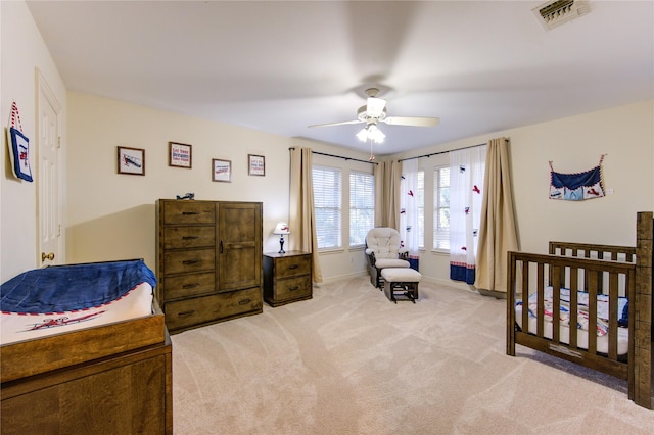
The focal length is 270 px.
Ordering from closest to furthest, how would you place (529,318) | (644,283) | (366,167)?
(644,283)
(529,318)
(366,167)

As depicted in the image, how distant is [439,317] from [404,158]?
305cm

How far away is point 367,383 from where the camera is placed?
1978 mm

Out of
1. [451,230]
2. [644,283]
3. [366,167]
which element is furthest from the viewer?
[366,167]

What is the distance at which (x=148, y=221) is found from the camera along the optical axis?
123 inches

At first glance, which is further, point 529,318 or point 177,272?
point 177,272

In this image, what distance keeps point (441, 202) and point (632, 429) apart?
3485 millimetres

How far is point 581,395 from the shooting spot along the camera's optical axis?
184cm

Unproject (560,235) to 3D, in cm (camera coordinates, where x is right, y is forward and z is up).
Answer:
(300, 348, -23)

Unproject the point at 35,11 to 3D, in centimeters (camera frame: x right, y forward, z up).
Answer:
(-173, 161, 122)

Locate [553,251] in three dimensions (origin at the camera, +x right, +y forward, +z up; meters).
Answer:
(2.53, 3.03, -0.38)

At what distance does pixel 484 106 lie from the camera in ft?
9.87

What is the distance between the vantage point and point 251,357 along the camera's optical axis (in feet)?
7.67

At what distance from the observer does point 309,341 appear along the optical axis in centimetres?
263

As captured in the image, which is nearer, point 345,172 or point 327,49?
point 327,49

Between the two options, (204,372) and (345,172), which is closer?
(204,372)

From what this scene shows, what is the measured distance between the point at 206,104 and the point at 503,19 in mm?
2757

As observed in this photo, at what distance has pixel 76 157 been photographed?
8.94 ft

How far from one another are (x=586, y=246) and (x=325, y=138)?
3.49 metres

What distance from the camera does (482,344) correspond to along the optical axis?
2.56 m

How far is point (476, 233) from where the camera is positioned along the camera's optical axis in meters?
4.18

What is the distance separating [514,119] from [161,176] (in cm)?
441

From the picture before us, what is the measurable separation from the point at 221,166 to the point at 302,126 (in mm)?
1234
